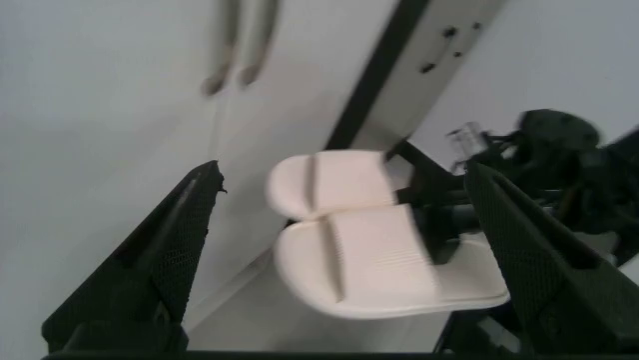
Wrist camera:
What distance is the spot at pixel (635, 73) from the camera at?
=> 84 cm.
Find which of the spot at pixel (620, 101) and the spot at pixel (435, 132) lies farther from the camera.
=> The spot at pixel (435, 132).
Are the camera and the spot at pixel (613, 117) less than 40 cm apart? Return a boolean.
=> False
Checking: how far is the spot at pixel (520, 45) from my camera right now?
=> 96 cm.
How far from the spot at pixel (613, 117) is the spot at pixel (620, 101)?
=> 4 cm.
In this picture, how far from the camera is the spot at pixel (621, 62)?
=> 85 cm.
How far into the scene is the spot at pixel (285, 330), counting from the camera?
=> 76 cm.
